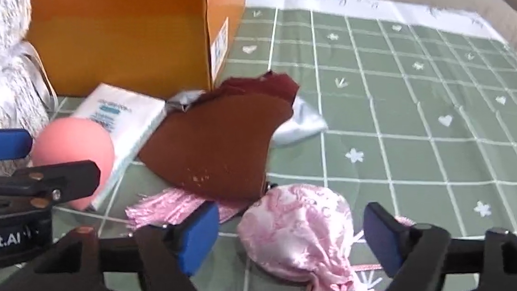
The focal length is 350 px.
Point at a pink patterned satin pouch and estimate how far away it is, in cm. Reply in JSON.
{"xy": [298, 231], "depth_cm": 16.7}
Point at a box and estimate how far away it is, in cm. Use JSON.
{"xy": [138, 10], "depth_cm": 22.3}
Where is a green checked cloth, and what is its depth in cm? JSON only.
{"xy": [443, 130], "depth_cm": 28.6}
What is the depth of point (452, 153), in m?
0.265
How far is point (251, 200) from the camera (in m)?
0.196
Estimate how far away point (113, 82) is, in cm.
26.4
